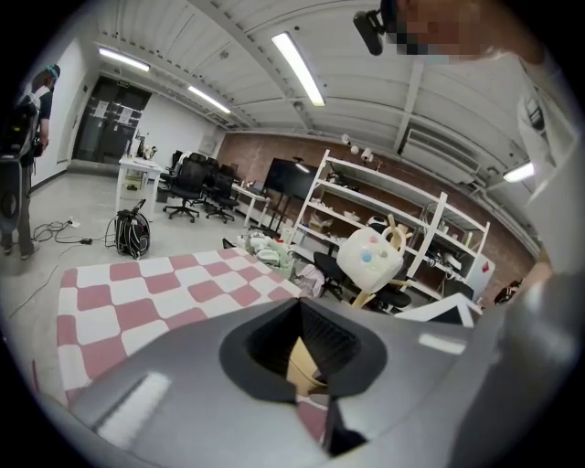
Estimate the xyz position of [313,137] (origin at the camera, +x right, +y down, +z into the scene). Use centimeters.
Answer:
(41.7, -216.2, 275.0)

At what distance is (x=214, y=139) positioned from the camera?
13.389 feet

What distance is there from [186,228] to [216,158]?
13.194 feet

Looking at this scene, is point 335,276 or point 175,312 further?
point 335,276

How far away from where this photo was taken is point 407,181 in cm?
205.1

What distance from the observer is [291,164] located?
2.672m

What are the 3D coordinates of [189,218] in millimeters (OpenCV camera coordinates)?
(-1839, -246, 2080)

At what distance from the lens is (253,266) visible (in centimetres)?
51.7

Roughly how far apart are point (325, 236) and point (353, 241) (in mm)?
2039

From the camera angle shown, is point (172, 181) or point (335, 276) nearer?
point (335, 276)

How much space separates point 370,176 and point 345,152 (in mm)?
955

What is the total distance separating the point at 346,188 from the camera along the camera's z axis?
6.553 feet

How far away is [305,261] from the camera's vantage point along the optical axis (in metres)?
2.323

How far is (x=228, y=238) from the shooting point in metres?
2.132

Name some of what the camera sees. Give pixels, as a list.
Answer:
- container [302, 362]

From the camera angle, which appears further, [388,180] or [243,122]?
[243,122]

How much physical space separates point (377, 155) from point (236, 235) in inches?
121.76

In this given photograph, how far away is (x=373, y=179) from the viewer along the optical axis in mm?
2044
